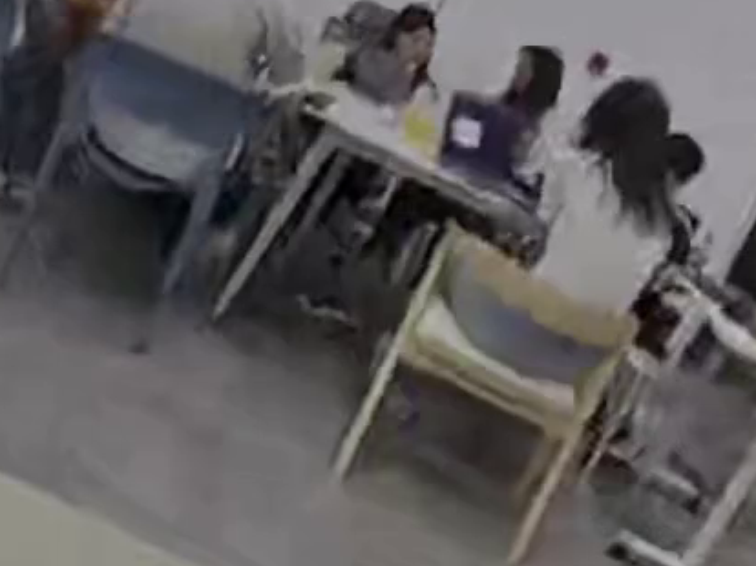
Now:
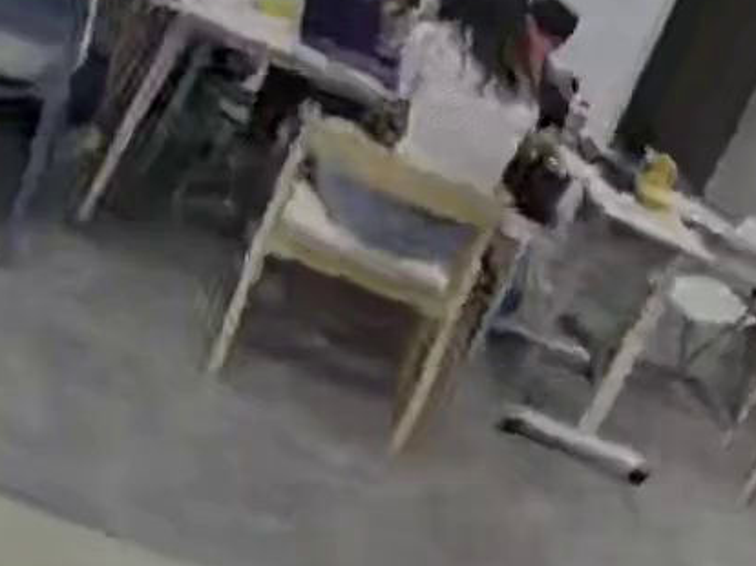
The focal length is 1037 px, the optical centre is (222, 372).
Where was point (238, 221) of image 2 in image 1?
[365, 334]
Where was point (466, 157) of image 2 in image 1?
[599, 282]
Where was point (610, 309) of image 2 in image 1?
[718, 449]
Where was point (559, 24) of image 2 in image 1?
[686, 162]
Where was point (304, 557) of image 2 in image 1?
out of view
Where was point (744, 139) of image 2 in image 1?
out of view
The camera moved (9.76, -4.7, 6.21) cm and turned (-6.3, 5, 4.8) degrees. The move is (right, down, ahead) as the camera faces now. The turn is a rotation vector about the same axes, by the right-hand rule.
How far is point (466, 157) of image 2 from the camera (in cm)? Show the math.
Same point in image 1: (599, 282)
Lens distortion: too large to triangulate
Estimated depth ≈ 246.5 cm
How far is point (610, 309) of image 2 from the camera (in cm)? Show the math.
Same point in image 1: (718, 449)
Lens distortion: too large to triangulate
Estimated depth ≈ 458.5 cm
